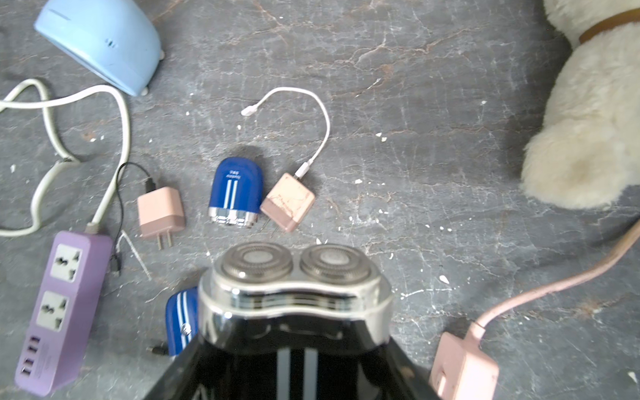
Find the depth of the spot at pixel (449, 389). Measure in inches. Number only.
9
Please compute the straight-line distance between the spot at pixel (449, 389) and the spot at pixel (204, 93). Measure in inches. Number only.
15
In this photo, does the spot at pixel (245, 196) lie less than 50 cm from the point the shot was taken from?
yep
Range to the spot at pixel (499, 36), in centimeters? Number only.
29
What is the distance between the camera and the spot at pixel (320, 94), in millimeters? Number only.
297
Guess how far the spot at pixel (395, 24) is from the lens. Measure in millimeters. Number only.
302
